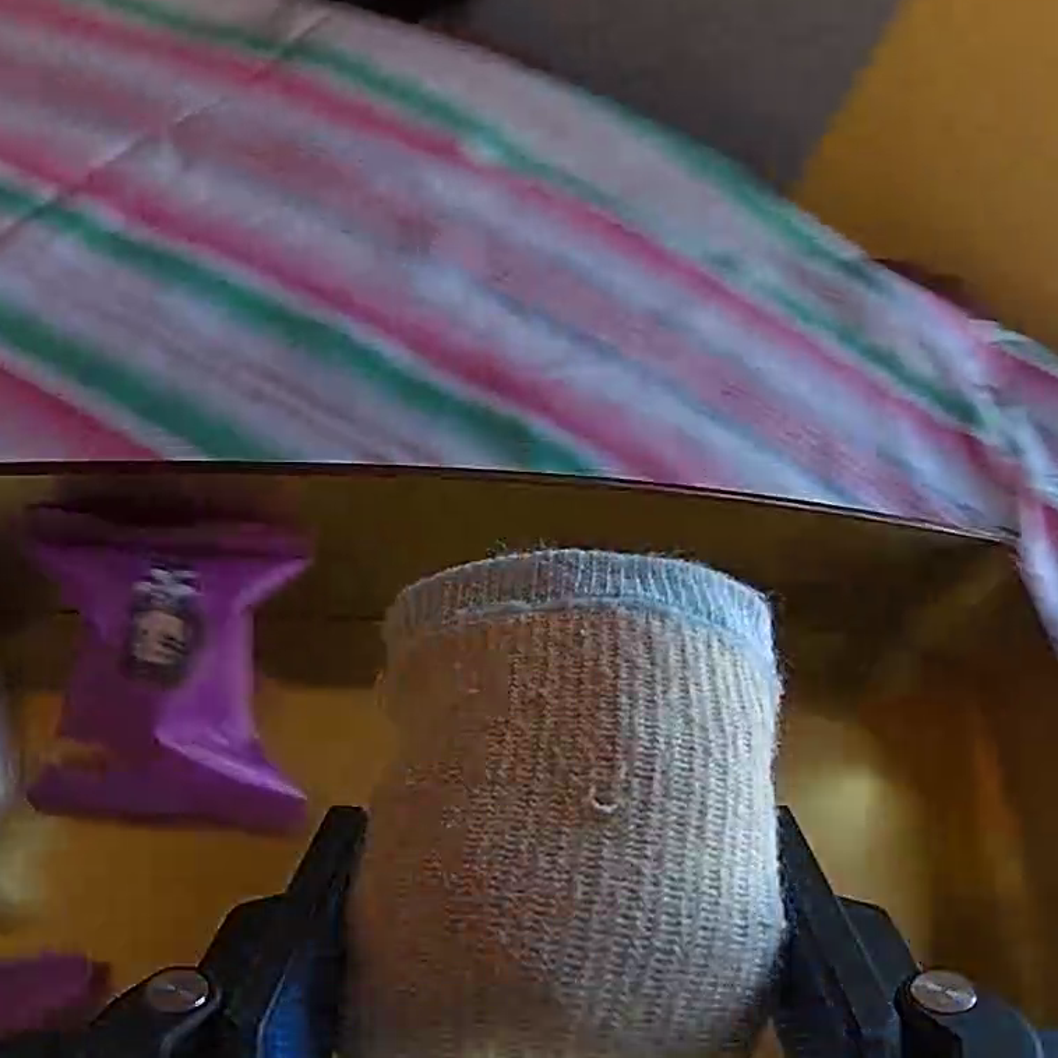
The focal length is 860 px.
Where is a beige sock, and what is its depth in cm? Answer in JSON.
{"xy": [563, 898], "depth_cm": 8.3}
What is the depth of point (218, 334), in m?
0.224
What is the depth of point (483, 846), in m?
0.087
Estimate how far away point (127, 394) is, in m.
0.205
